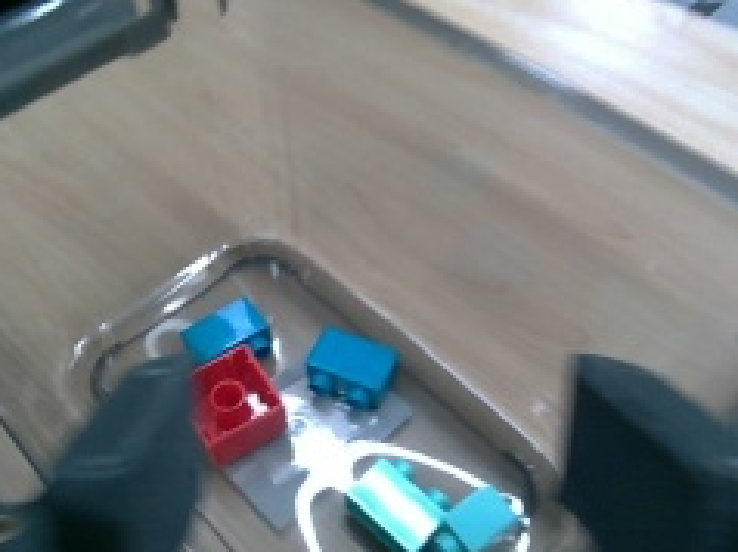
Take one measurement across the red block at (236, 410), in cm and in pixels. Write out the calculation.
True size ≈ 3.6 cm
Edges: (212, 361), (255, 447)
Size in pixels = √((255 - 212)² + (447 - 361)²) = 96 px
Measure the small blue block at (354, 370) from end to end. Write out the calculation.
True size ≈ 3.1 cm
Edges: (312, 355), (388, 382)
Size in pixels = √((388 - 312)² + (382 - 355)²) = 81 px
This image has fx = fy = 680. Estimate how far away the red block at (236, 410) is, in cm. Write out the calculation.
Depth = focal length · true size / size in pixels = 680 · 3.6 / 96 = 25.5 cm
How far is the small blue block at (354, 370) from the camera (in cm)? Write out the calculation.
Depth = focal length · true size / size in pixels = 680 · 3.1 / 81 = 26.0 cm
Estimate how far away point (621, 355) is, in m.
0.207
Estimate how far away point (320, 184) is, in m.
0.280
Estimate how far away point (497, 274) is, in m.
0.233
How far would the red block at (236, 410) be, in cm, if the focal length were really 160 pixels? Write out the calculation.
Depth = focal length · true size / size in pixels = 160 · 3.6 / 96 = 6.0 cm
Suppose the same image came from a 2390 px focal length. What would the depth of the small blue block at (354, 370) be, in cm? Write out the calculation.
Depth = focal length · true size / size in pixels = 2390 · 3.1 / 81 = 91.5 cm
